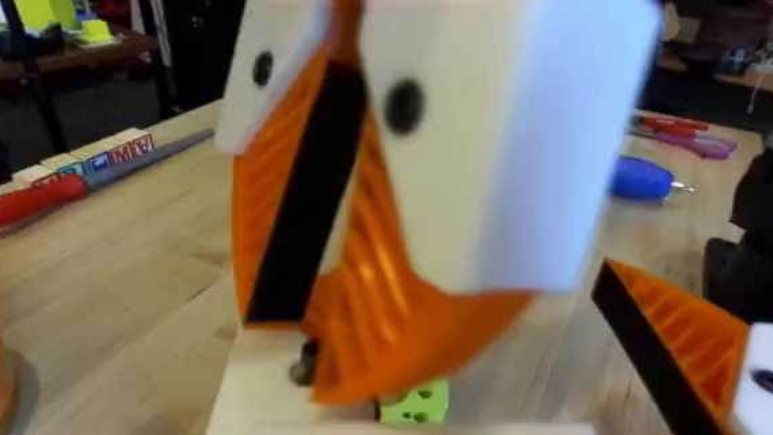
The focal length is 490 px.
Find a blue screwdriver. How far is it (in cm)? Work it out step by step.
Location: (643, 182)
Endpoints: (650, 199), (657, 164)
Span in pixels = √((657 - 650)² + (199 - 164)²) = 36 px
Real span ≈ 4.0 cm
Depth = focal length × real span / span in pixels = 490 × 4.0 / 36 = 54.4 cm
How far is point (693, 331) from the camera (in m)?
0.100
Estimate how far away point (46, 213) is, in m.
0.514
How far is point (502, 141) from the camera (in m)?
0.084
